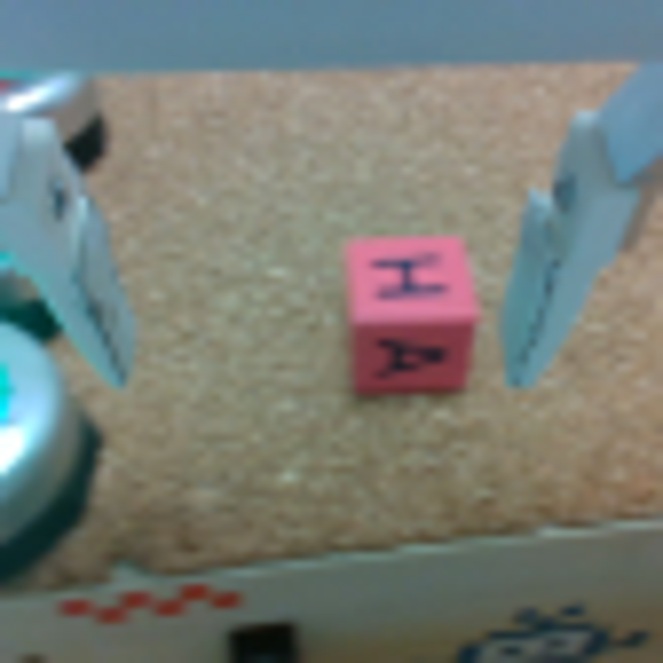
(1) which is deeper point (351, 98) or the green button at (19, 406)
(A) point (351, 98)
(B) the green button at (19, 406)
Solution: (A) point (351, 98)
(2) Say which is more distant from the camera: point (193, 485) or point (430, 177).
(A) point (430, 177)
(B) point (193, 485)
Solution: (A) point (430, 177)
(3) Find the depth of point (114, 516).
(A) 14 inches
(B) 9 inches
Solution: (B) 9 inches
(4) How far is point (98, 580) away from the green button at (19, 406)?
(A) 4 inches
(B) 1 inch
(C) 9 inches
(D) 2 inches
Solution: (D) 2 inches
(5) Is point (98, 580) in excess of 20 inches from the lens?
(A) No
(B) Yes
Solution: (A) No
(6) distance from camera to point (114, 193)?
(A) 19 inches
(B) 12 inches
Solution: (B) 12 inches
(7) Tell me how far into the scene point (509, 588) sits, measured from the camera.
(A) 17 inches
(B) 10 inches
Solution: (B) 10 inches
